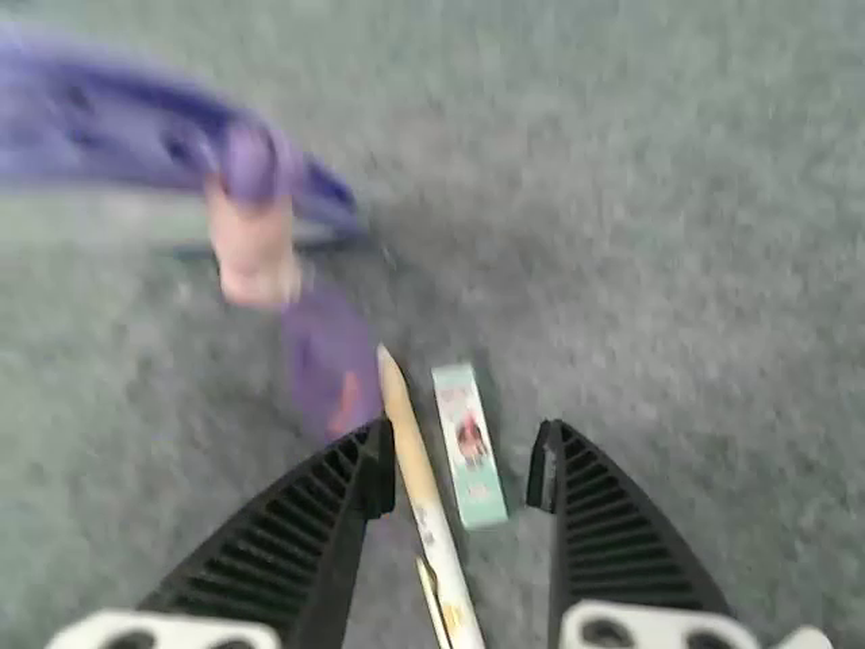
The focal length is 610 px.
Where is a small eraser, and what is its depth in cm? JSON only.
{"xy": [476, 480], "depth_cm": 22.0}
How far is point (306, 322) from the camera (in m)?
0.269
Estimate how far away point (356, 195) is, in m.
0.295
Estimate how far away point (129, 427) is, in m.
0.257
